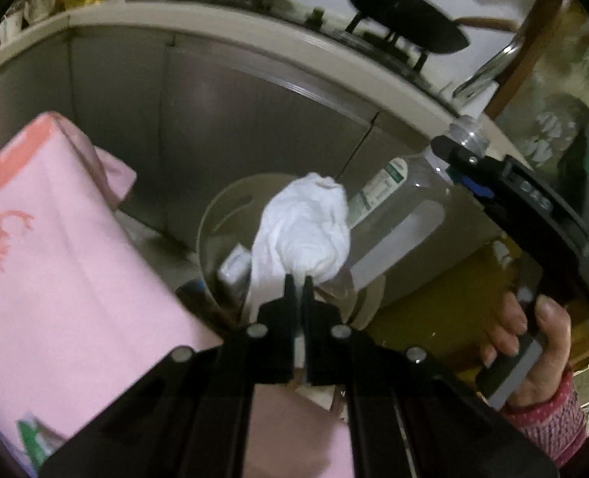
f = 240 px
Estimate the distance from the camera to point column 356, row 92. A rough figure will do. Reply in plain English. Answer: The range from the camera to point column 356, row 92 is 284 millimeters.
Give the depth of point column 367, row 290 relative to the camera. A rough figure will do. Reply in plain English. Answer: The depth at point column 367, row 290 is 267 millimeters.
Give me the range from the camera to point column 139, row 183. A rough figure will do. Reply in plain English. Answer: Point column 139, row 183 has a depth from the camera of 566 millimeters.
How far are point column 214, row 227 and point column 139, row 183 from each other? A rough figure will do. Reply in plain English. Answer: The straight-line distance between point column 214, row 227 and point column 139, row 183 is 477 millimeters.
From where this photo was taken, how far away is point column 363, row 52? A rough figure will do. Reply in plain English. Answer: Point column 363, row 52 lies at roughly 304 millimeters from the camera.
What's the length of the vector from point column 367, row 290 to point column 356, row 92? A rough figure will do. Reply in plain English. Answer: Between point column 367, row 290 and point column 356, row 92, the distance is 264 millimeters.
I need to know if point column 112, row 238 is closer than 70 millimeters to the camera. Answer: no
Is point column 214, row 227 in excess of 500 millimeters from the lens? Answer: no
